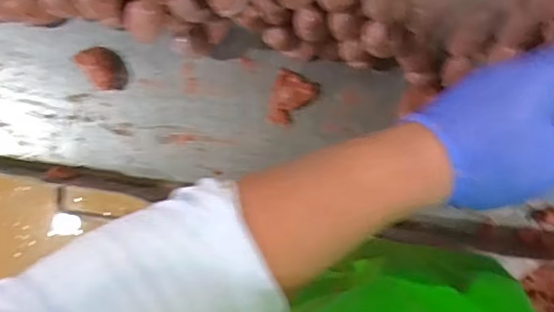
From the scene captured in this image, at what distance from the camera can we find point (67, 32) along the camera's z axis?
2.170 ft

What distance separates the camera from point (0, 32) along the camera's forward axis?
0.679 metres

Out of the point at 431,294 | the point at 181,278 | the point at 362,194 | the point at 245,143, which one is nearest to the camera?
the point at 181,278

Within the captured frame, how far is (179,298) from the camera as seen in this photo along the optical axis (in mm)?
247

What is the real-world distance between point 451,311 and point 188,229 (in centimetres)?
19.8

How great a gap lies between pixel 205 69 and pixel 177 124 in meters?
0.075

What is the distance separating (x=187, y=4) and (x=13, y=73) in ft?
1.017

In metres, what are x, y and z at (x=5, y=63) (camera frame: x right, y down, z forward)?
(-0.339, -0.115, 0.685)

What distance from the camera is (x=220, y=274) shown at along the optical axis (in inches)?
10.06

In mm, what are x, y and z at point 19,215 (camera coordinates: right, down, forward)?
(-677, 155, 1450)

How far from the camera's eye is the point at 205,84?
65.8 cm

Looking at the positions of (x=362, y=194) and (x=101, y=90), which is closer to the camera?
(x=362, y=194)

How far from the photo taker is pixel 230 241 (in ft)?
0.861

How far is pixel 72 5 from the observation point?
499 millimetres

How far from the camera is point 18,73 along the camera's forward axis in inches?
26.85

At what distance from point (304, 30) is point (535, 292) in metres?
0.714

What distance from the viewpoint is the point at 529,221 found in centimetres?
59.0

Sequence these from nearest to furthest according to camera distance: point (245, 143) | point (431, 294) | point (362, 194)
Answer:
point (362, 194) → point (431, 294) → point (245, 143)

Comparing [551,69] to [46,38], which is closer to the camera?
[551,69]

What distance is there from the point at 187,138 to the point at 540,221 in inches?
16.27

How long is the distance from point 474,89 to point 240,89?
38.3 cm

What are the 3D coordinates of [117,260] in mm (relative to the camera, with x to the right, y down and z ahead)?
(-73, 48, 252)

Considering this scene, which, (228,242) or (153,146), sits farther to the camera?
(153,146)
